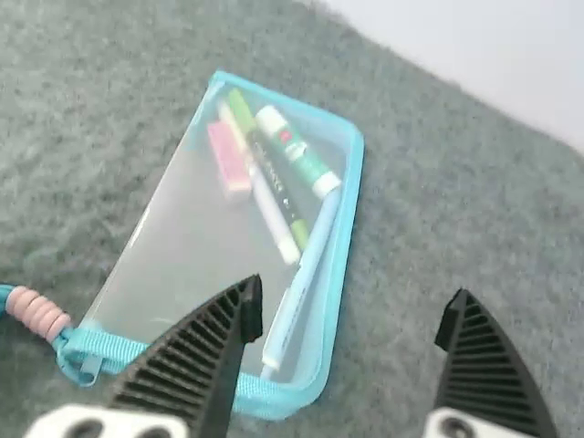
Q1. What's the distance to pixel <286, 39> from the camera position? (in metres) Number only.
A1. 0.394

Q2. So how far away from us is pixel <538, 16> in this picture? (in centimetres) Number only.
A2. 35.1

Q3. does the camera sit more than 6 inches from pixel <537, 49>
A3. yes

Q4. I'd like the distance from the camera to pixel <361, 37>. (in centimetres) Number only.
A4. 42.0

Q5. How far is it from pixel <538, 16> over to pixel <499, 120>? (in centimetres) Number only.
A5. 9.3

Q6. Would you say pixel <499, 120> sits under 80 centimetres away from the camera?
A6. yes

